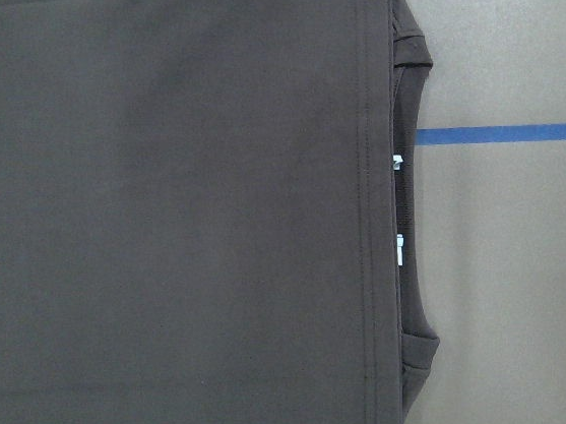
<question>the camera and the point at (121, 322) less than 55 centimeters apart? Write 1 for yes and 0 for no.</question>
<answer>1</answer>
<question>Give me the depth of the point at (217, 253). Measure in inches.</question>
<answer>12.0</answer>
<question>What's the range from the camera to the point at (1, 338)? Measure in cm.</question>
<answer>33.5</answer>
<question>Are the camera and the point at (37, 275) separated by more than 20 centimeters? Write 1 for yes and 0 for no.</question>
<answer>1</answer>
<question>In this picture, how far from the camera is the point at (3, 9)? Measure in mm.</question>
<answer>347</answer>
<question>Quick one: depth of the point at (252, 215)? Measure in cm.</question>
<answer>30.2</answer>
